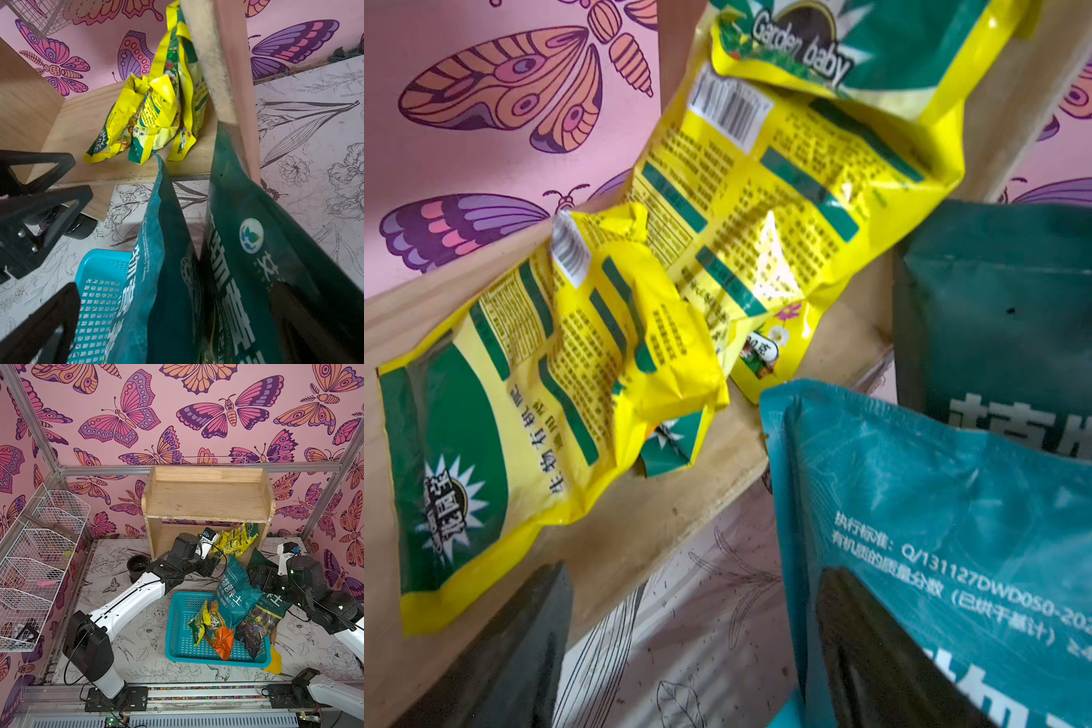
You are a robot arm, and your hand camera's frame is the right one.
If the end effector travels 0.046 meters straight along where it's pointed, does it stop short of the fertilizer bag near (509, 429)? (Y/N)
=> Y.
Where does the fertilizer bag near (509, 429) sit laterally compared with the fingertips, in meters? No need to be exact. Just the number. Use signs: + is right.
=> -0.07
